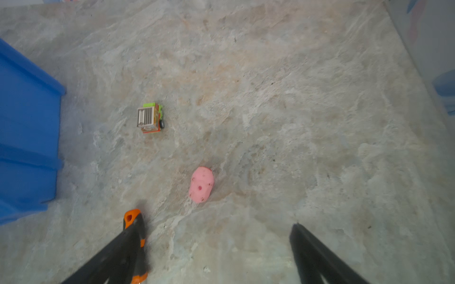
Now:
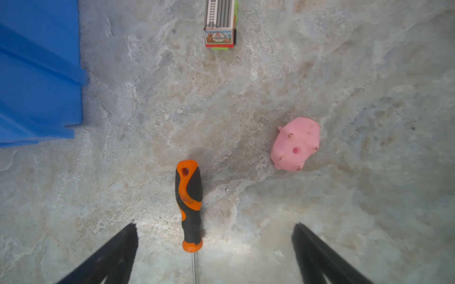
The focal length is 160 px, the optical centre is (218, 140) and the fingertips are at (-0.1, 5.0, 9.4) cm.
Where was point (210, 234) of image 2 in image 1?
[154, 267]
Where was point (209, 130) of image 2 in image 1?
[150, 185]
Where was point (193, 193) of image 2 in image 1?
[136, 233]
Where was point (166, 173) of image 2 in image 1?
[119, 224]
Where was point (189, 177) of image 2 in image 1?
[132, 221]
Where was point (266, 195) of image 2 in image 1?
[193, 224]
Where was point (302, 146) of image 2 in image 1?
[202, 184]
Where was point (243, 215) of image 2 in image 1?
[178, 245]
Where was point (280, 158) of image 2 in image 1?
[190, 194]
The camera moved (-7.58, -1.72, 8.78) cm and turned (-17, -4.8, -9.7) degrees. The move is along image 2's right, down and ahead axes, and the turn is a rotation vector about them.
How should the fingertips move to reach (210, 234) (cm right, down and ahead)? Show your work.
In image 1: (154, 267)
Lens distortion: small
With the camera's turn undone = (154, 267) rotated by (17, 4.8, 9.7) degrees = (164, 192)
Parallax in x = 164 - 210 = -46 px
Pixels from centre = 164 - 218 = -54 px
Depth = (focal length * move right - pixels from centre * move ahead) / parallax = (160 * (-7.58) - (-54) * 8.78) / (-46) = (-1212.8 - (-474.12)) / (-46) = -738.68 / (-46) = 16.1 cm
Right of the camera ≈ -0.8 cm
Down from the camera ≈ 8.9 cm
Offset = (right, down, depth) - fingertips = (-0.8, 8.9, 16.1) - (-0.1, 5.0, 9.4) = (-0.7, 3.9, 6.7) cm
Between the fingers? no
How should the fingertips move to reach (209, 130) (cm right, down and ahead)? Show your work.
In image 1: (150, 185)
Lens distortion: small
With the camera's turn undone = (150, 185) rotated by (17, 4.8, 9.7) degrees = (165, 126)
Parallax in x = 165 - 209 = -44 px
Pixels from centre = 165 - 218 = -53 px
Depth = (focal length * move right - pixels from centre * move ahead) / parallax = (160 * (-7.58) - (-53) * 8.78) / (-44) = (-1212.8 - (-465.34)) / (-44) = -747.46 / (-44) = 17.0 cm
Right of the camera = (x - centre x) * depth / focal length = (209 - 218) * 17.0 / 160 = -1.0 cm
Down from the camera = (y - centre y) * depth / focal length = (130 - 140) * 17.0 / 160 = -1.1 cm
Offset = (right, down, depth) - fingertips = (-1.0, -1.1, 17.0) - (-0.1, 5.0, 9.4) = (-0.9, -6.1, 7.6) cm
Between the fingers? no
